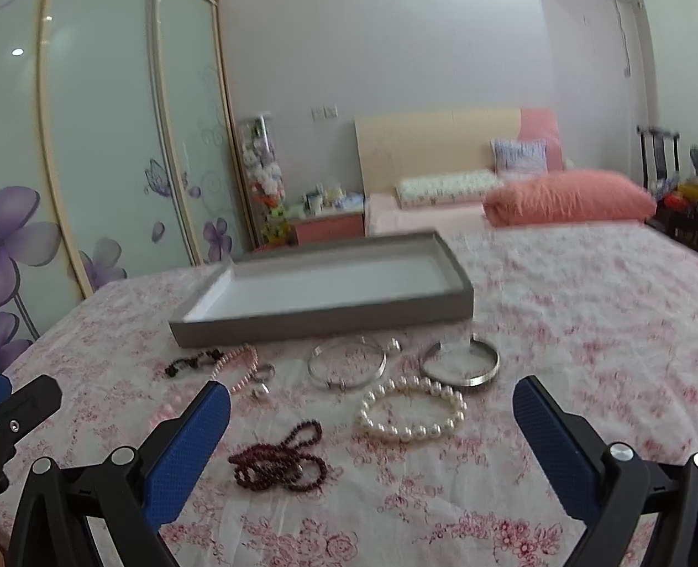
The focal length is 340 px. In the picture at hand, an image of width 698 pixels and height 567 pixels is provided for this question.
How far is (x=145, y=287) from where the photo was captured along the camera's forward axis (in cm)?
53.3

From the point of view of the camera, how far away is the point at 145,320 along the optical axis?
400 millimetres

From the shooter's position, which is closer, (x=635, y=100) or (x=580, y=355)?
(x=580, y=355)

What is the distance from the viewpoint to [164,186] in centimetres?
146.9

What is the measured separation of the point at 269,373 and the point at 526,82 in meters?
2.617

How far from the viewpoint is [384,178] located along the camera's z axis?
2.219m

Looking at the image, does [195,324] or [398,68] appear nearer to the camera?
[195,324]

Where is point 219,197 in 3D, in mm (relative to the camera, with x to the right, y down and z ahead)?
(-830, -547, 2022)

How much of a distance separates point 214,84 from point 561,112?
252.6cm

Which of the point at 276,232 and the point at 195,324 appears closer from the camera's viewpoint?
the point at 195,324

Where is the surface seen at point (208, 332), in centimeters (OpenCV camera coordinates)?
(-14.4, 5.0, 32.6)

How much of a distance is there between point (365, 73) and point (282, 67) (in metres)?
0.583

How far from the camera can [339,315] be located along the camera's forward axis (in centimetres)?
30.7

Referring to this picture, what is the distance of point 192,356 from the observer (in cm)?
30.5

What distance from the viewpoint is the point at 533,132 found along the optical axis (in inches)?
78.10

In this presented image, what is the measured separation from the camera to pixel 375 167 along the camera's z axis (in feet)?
7.202

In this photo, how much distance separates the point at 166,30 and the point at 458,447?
2.142 metres

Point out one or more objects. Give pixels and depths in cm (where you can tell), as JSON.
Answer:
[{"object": "silver bangle", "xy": [346, 367]}, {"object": "silver cuff", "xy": [459, 365], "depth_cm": 23.7}, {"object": "pearl bracelet", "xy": [412, 410]}, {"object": "grey tray", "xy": [318, 320], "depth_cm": 31.1}]
